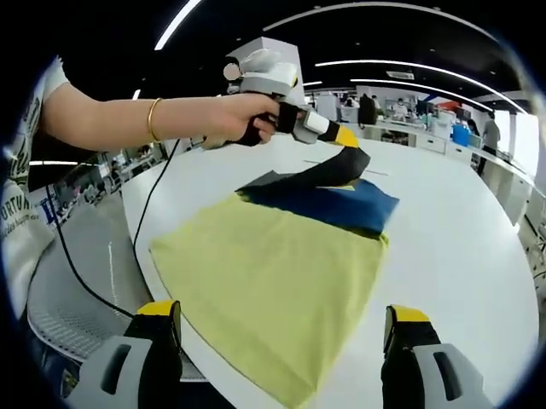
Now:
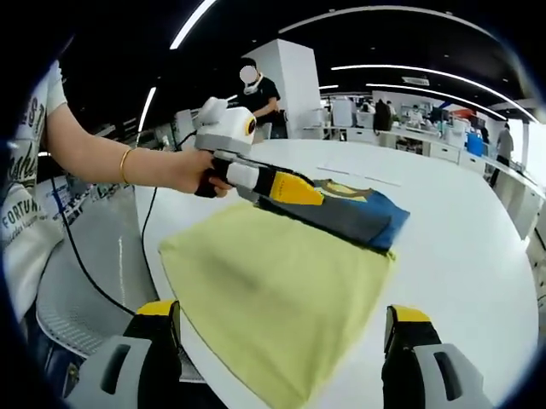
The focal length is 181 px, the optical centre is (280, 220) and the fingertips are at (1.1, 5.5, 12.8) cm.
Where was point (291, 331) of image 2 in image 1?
[290, 320]
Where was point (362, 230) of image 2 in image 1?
[353, 217]
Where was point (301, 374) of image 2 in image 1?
[305, 364]
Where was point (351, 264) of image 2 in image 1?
[345, 250]
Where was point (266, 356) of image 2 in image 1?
[268, 348]
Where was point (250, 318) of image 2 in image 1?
[247, 310]
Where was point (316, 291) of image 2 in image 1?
[312, 279]
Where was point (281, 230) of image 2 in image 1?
[272, 221]
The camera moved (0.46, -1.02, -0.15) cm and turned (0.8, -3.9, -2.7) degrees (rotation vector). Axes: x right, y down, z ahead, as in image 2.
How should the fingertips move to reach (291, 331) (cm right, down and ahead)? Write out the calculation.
In image 1: (290, 320)
Lens distortion: too large to triangulate
Depth by eye ≈ 15.9 cm
Right of the camera ≈ 1.1 cm
Down from the camera ≈ 11.3 cm
Offset = (right, down, depth) - fingertips = (1.1, 11.3, 15.9) - (1.1, 5.5, 12.8) = (0.0, 5.8, 3.1) cm
Between the fingers? no
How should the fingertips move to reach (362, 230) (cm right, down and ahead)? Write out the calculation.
In image 1: (353, 217)
Lens distortion: small
With the camera's turn undone = (353, 217) rotated by (-0.8, 3.9, 2.7) degrees = (368, 223)
Parallax in y = 223 - 230 = -7 px, too small to triangulate
Depth by eye ≈ 26.7 cm
Right of the camera ≈ 13.0 cm
Down from the camera ≈ 1.7 cm
Offset = (right, down, depth) - fingertips = (13.0, 1.7, 26.7) - (1.1, 5.5, 12.8) = (11.9, -3.8, 13.9) cm
Between the fingers? no
